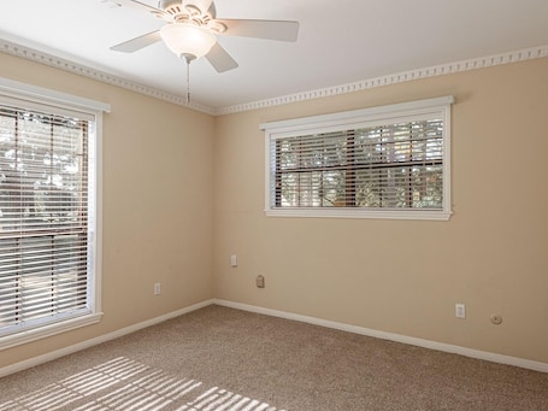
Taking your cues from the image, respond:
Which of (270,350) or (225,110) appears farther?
(225,110)

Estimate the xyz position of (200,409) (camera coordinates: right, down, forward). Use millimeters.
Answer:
(-459, 1269, 2449)

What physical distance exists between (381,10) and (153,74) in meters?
2.12

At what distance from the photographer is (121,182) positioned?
3642mm

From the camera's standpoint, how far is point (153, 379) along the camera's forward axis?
2835mm

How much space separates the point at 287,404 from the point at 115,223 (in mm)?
2225

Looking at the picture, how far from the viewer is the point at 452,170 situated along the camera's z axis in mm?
3237

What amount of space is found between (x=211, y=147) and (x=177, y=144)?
22.3 inches

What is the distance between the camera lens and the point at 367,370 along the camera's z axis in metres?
2.93

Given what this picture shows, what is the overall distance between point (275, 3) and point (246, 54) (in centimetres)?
87

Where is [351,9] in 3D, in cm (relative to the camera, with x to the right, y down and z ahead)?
(47, -119, 225)

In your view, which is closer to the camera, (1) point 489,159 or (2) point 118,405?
(2) point 118,405

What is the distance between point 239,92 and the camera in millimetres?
4024

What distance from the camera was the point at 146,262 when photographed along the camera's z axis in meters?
3.92

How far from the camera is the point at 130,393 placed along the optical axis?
2625 mm

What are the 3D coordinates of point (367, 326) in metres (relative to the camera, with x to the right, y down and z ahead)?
(0.90, 1.15, 3.70)

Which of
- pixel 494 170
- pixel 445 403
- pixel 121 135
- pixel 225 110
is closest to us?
pixel 445 403

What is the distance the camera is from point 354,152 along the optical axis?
12.4 feet

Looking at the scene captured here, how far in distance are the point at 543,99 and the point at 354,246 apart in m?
1.97

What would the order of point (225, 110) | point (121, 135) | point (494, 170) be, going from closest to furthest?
point (494, 170), point (121, 135), point (225, 110)

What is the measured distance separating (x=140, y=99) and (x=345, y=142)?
2116 millimetres

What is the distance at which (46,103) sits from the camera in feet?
10.0
